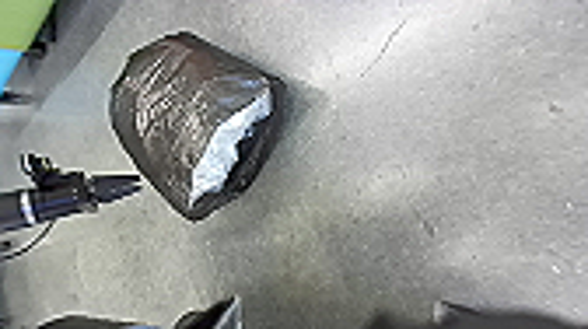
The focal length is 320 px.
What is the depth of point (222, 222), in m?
0.74
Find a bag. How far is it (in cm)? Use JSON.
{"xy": [187, 113], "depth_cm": 50.0}
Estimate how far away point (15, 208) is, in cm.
51.0
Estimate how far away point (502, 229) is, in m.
0.42
